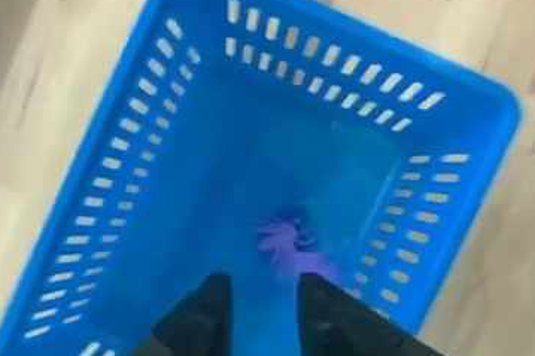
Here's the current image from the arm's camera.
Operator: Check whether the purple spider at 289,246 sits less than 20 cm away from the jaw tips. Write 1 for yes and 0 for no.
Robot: 1
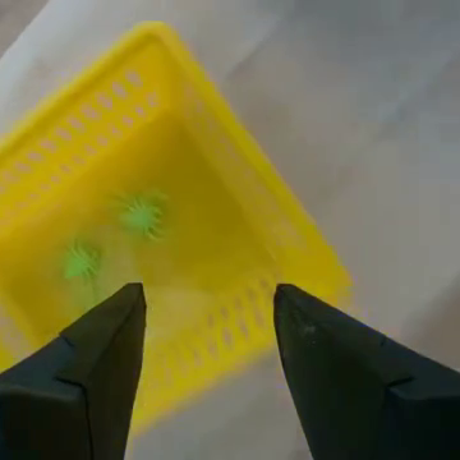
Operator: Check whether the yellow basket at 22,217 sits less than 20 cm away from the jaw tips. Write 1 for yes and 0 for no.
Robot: 1
